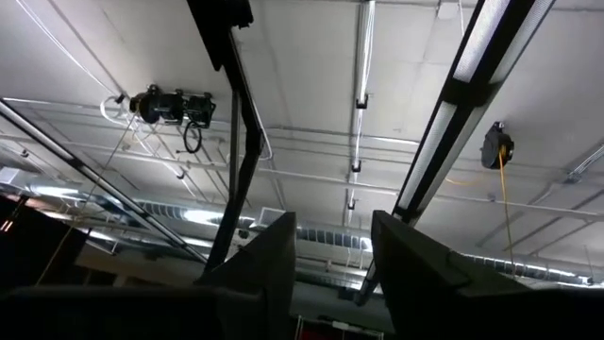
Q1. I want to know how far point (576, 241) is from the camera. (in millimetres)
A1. Maybe 3639 millimetres.

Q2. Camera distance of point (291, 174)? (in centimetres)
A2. I'd say 367.5 centimetres.

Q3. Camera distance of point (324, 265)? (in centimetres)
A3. Roughly 533.2 centimetres from the viewpoint.

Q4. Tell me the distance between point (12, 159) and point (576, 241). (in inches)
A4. Close to 295.7 inches.

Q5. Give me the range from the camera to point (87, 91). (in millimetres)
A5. Estimated at 3023 millimetres.

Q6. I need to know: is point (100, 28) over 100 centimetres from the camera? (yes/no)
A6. Yes

